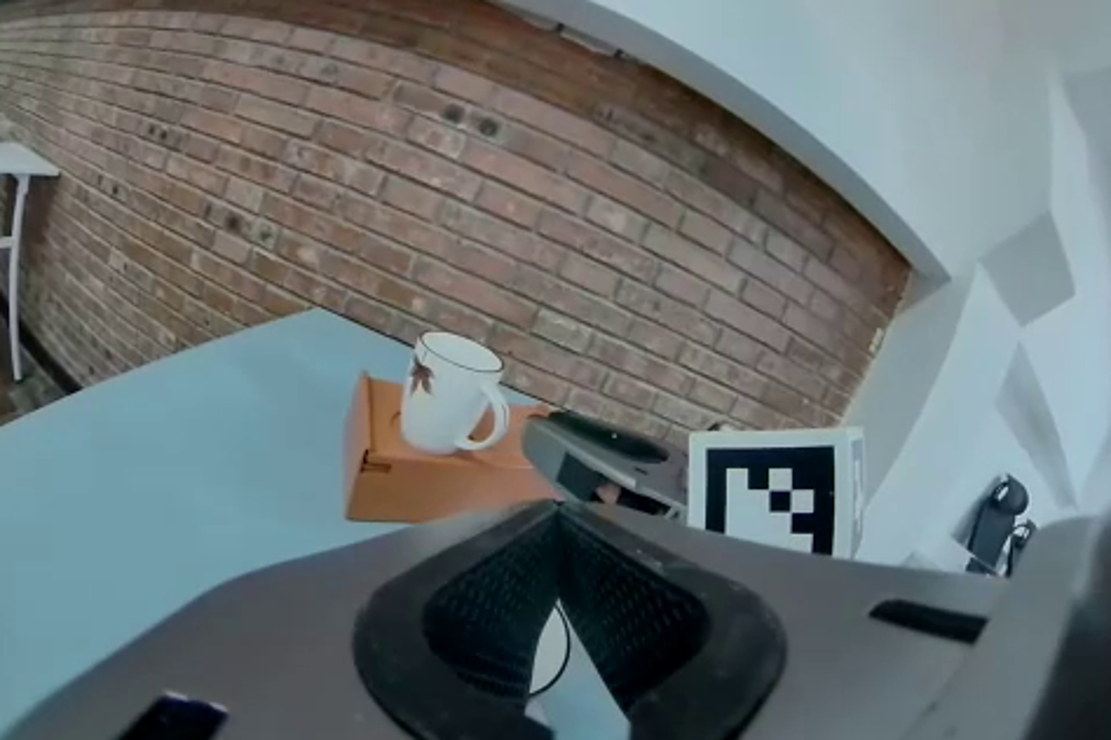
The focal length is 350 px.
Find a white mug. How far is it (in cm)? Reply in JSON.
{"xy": [455, 375], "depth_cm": 26.0}
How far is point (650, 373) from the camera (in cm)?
68.1
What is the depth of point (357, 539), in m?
0.240
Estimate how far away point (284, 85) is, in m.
0.532
